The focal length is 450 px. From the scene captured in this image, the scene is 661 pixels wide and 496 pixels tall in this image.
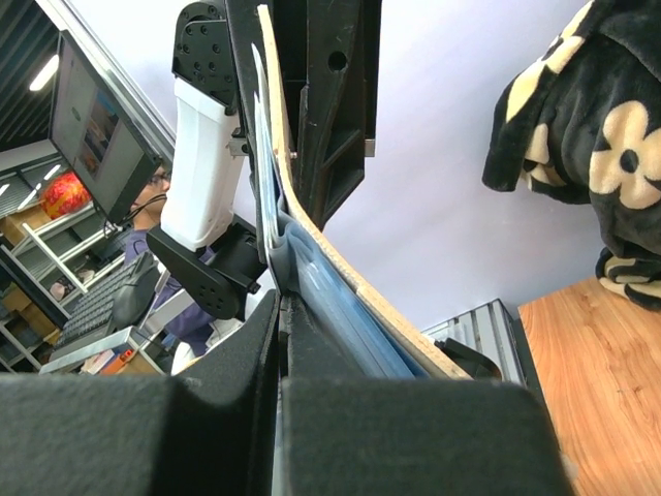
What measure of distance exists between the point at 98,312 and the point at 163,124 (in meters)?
0.316

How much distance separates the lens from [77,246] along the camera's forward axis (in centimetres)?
400.5

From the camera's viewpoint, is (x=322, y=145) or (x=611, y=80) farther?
(x=611, y=80)

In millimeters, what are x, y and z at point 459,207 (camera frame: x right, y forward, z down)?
(191, 675, -61)

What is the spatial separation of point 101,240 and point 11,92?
1464 millimetres

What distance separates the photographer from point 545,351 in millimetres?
580

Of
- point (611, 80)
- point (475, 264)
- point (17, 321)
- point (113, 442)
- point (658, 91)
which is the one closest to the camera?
point (113, 442)

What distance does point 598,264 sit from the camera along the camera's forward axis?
1.980ft

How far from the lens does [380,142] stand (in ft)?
2.139

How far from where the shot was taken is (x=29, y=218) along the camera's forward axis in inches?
150.66

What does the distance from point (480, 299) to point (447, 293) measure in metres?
0.052

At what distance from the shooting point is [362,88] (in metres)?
0.206

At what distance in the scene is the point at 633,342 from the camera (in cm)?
51.4

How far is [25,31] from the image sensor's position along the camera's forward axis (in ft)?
9.782

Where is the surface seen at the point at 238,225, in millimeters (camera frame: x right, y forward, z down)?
(-98, 465, -24)

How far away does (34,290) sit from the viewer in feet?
12.690

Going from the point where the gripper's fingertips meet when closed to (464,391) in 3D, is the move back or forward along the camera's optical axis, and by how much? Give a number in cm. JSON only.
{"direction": "back", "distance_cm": 11.4}

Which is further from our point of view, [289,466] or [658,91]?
[658,91]

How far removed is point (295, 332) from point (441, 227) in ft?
2.027

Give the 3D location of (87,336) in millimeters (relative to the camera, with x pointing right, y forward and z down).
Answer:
(-365, 643, 133)

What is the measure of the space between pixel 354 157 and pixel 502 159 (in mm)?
400

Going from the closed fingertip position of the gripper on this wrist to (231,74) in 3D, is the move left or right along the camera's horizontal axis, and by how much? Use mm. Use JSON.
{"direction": "left", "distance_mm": 50}

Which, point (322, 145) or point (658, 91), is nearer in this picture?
point (322, 145)

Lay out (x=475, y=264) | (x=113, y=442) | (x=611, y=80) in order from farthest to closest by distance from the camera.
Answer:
1. (x=475, y=264)
2. (x=611, y=80)
3. (x=113, y=442)

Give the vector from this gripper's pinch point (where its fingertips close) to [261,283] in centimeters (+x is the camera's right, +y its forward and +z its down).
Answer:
(-5.4, 29.8, 1.7)

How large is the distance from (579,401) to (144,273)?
1.752 ft

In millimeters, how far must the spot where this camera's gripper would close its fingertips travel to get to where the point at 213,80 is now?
214
